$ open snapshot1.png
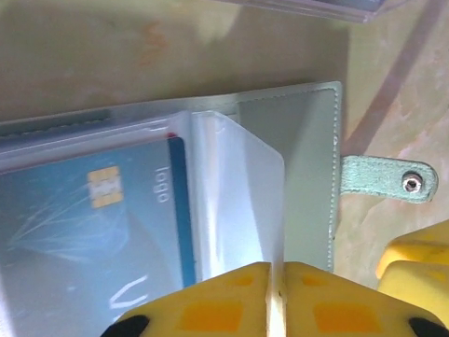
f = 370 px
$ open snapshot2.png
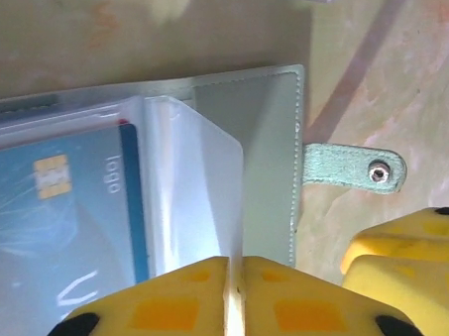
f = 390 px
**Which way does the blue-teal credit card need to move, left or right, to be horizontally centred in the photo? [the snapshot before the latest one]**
right

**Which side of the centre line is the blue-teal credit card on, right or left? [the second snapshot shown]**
left

